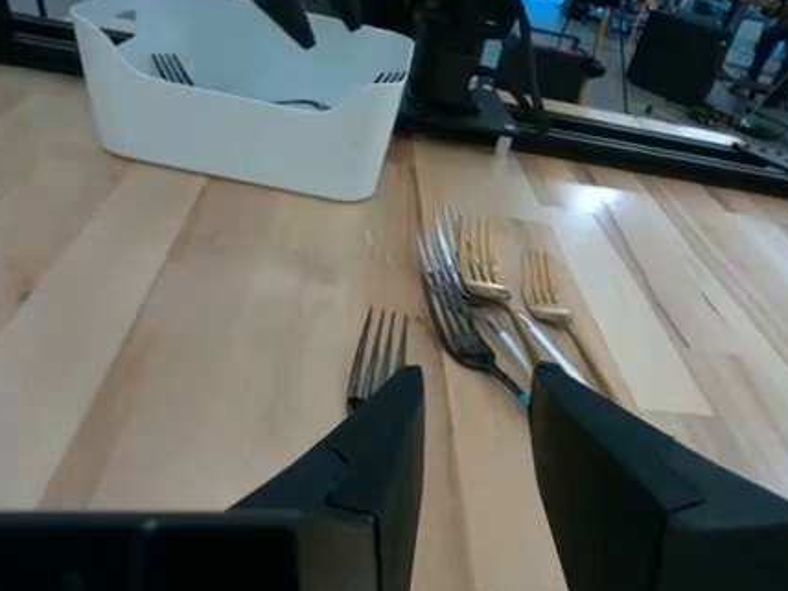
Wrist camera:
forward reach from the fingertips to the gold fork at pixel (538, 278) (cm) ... 24.3
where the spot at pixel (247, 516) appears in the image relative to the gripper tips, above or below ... below
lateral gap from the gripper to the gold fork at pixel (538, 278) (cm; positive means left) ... -5.5
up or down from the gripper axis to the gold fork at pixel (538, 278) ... down
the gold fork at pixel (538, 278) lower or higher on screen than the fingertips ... higher
